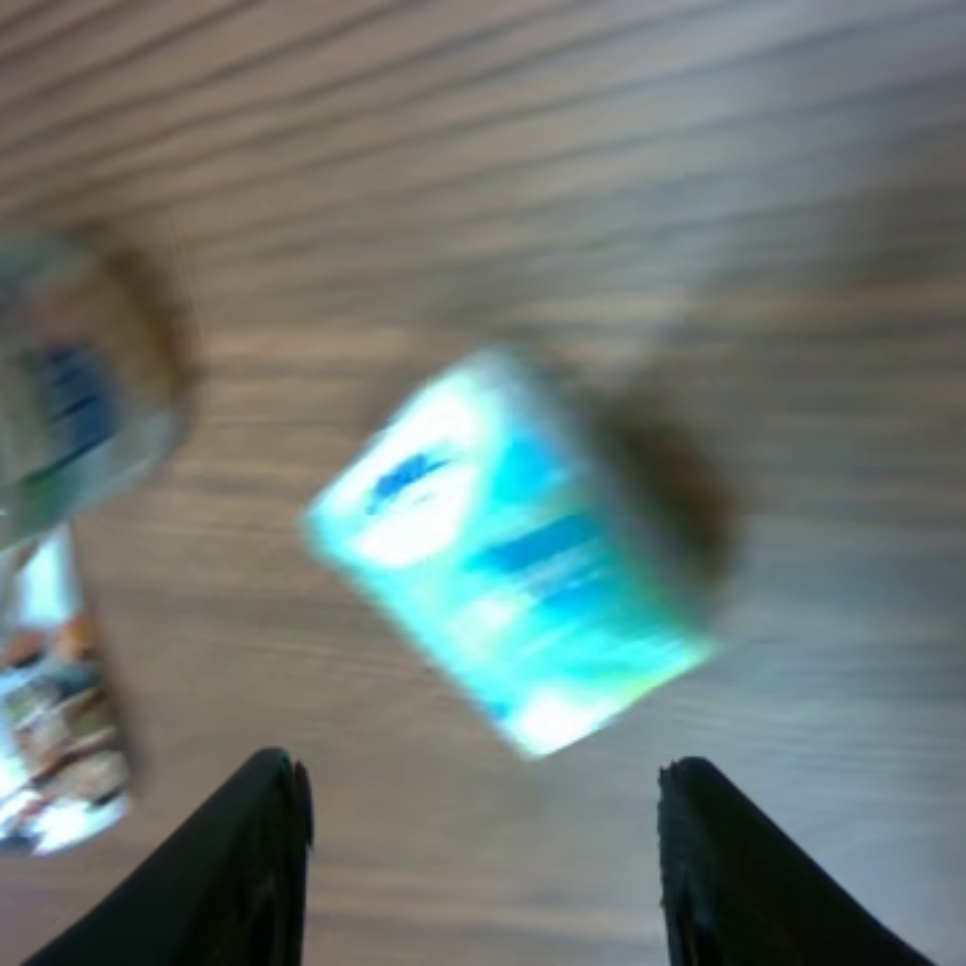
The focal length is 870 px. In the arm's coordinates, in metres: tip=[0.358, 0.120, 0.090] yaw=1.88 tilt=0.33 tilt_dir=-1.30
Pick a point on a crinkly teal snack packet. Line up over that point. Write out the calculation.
Crinkly teal snack packet: pixel (487, 521)
Where the gripper would land: (660, 468)
Error right in the image: about -0.026 m
Error up in the image: about -0.001 m
Image right, in the arm's axes = (cos(yaw), sin(yaw)) = (cos(1.88), sin(1.88)) = (-0.304, 0.953)
Image up, in the arm's axes = (-sin(yaw), cos(yaw)) = (-0.953, -0.304)
Move = error right * image right + error up * image up = -0.026 * (-0.304, 0.953) + (-0.001) * (-0.953, -0.304) = (0.009, -0.024) m
Goal = tip + move = (0.358, 0.120) + (0.009, -0.024) = (0.367, 0.096) m
Length of the move = sqrt(0.009^2 + (-0.024)^2) = 0.026 m
Already lined up (within 0.02 m)? 0.026 >= 0.02, so no
